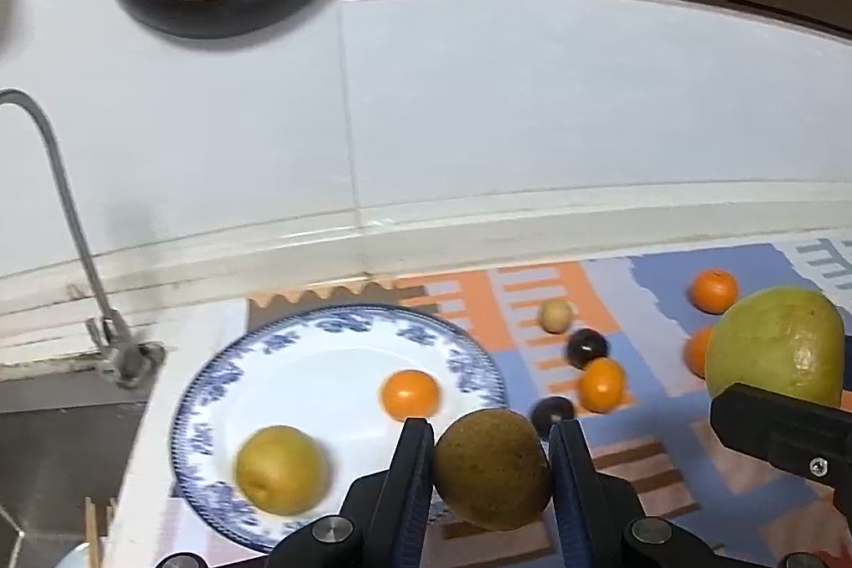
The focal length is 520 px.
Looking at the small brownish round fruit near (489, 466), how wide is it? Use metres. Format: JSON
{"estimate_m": 0.025}
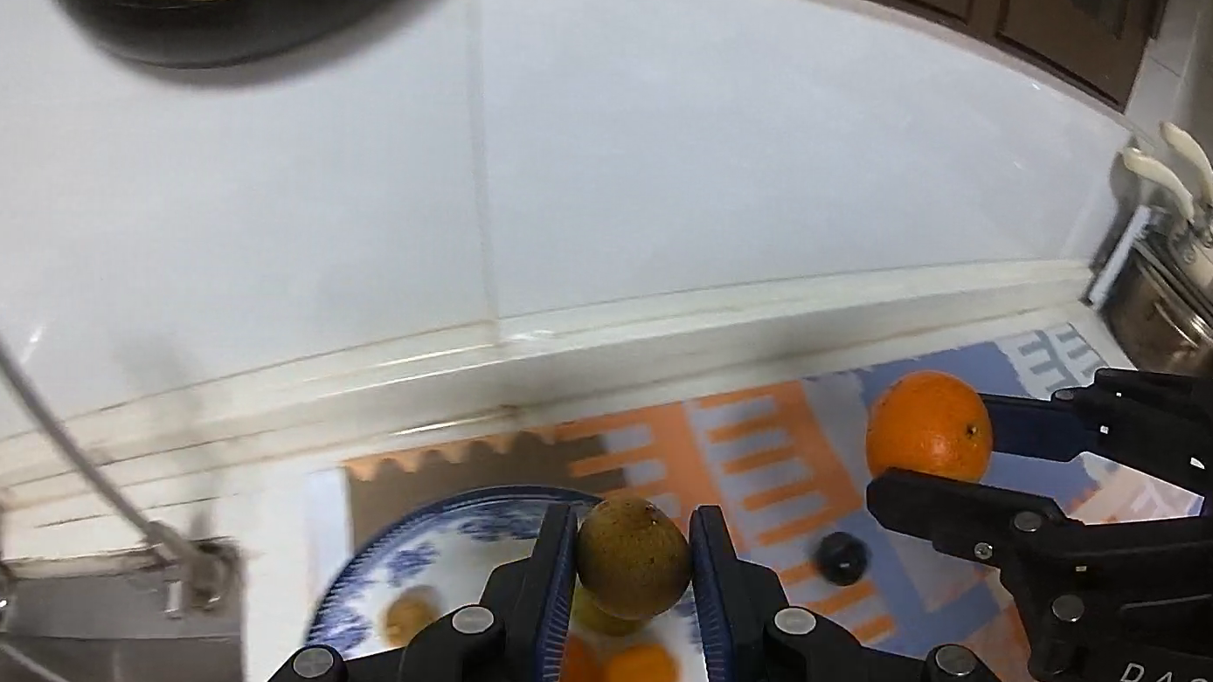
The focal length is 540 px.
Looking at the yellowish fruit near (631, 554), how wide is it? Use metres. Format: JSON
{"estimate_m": 0.026}
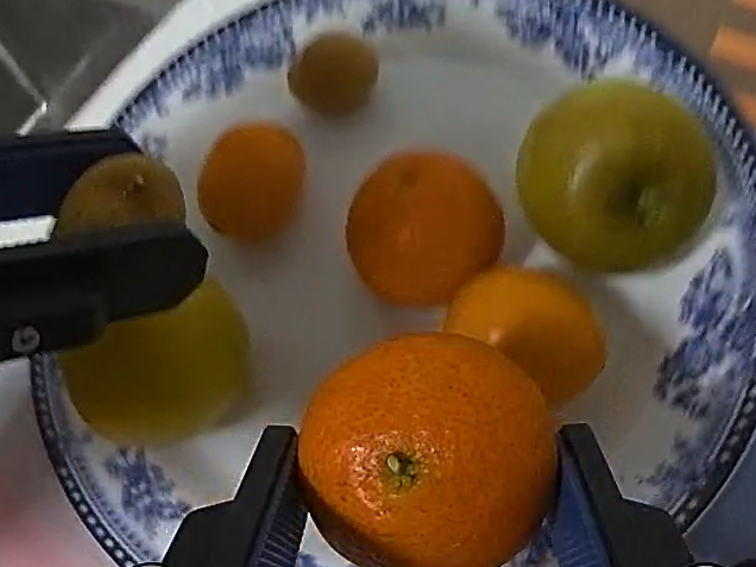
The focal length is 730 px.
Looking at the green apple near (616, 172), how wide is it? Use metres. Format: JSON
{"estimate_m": 0.047}
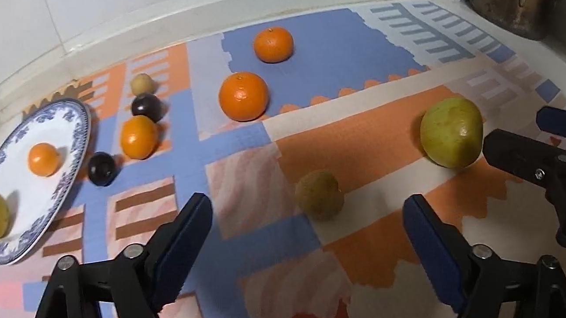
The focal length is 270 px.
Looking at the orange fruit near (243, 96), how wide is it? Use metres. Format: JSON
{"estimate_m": 0.040}
